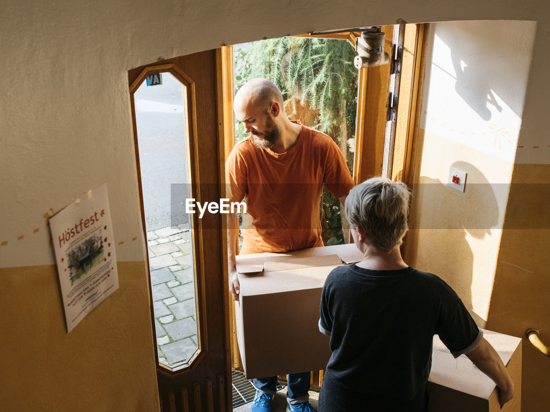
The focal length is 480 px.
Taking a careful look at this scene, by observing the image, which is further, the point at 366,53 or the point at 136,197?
the point at 366,53

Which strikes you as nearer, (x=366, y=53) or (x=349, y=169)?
(x=366, y=53)

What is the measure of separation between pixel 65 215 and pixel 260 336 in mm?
1128

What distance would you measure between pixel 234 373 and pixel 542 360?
1796mm

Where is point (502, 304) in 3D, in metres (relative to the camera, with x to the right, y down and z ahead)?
(1.02, 0.44, 2.17)

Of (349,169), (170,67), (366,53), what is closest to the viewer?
(170,67)

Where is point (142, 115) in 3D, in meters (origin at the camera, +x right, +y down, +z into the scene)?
(-0.50, -0.34, 1.80)

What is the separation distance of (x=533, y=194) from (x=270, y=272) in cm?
114

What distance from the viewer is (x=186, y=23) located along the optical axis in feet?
4.49

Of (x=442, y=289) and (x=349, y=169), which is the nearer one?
(x=442, y=289)

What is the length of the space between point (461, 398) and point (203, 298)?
117 cm

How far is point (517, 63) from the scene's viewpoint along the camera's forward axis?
186cm

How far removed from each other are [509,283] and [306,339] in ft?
3.04

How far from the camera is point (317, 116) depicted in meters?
2.71

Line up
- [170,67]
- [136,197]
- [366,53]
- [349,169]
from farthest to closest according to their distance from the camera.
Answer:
[349,169]
[366,53]
[170,67]
[136,197]

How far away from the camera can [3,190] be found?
3.48 feet

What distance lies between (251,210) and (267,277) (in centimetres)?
51

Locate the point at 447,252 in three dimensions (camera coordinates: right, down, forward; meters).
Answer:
(0.86, 0.23, 2.41)

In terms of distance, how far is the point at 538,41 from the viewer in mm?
1779

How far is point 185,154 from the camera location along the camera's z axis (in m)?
2.03

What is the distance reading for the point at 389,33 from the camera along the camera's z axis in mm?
2468

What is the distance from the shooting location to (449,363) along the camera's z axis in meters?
1.78

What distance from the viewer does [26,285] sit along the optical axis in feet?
3.82
